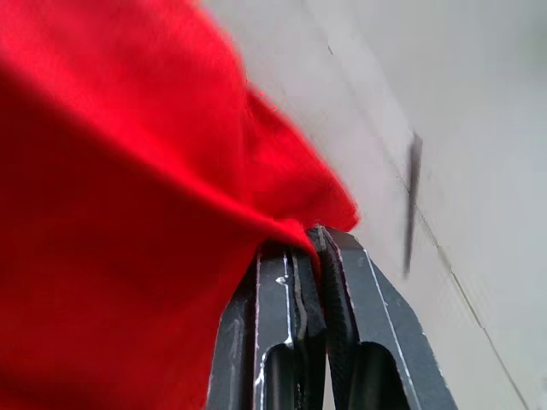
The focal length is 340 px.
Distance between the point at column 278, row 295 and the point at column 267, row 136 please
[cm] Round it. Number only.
6

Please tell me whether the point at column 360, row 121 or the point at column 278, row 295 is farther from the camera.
point at column 360, row 121

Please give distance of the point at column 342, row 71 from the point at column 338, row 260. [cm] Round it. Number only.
12

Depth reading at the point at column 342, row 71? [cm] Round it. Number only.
16

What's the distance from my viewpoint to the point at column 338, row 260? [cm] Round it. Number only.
7

